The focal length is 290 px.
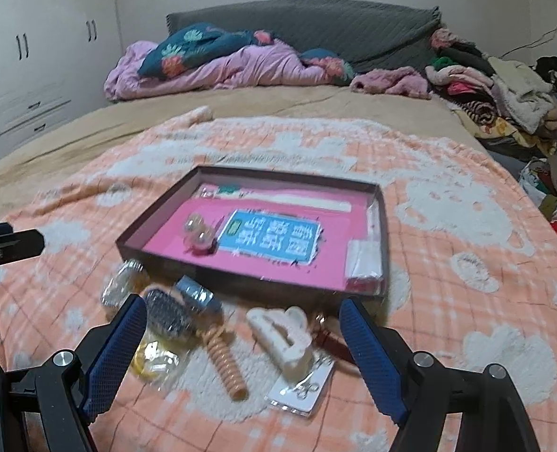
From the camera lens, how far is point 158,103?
1271mm

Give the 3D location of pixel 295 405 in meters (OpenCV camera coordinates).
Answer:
(0.018, 0.142, 0.198)

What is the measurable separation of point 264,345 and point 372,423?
118mm

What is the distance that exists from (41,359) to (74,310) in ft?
0.25

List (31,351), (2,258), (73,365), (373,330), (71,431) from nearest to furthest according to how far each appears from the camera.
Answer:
(71,431) < (73,365) < (373,330) < (2,258) < (31,351)

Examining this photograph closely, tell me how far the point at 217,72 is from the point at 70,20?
1.76 m

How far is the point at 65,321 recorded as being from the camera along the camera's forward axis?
9.97 inches

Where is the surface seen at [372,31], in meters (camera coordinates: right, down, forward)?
(0.705, -1.340, 1.617)

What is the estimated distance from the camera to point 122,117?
1096 millimetres

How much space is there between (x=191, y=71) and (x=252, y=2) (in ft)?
3.41

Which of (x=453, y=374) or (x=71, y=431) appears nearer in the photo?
(x=71, y=431)

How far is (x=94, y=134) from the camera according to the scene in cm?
89.9

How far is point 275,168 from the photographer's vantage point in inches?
21.69

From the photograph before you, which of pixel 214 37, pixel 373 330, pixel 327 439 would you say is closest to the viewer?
pixel 373 330

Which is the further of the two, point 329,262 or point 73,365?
point 329,262

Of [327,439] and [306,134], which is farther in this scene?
[306,134]

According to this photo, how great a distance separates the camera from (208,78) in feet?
4.71

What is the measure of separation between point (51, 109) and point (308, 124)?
2.29 metres

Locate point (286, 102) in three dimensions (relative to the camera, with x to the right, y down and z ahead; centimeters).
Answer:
(4.2, -49.9, 109.6)

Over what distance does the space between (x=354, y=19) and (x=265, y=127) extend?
5.114ft

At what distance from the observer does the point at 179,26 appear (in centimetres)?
192.8

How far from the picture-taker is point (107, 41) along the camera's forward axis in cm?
206.7

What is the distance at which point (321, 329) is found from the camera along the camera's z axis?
237 mm
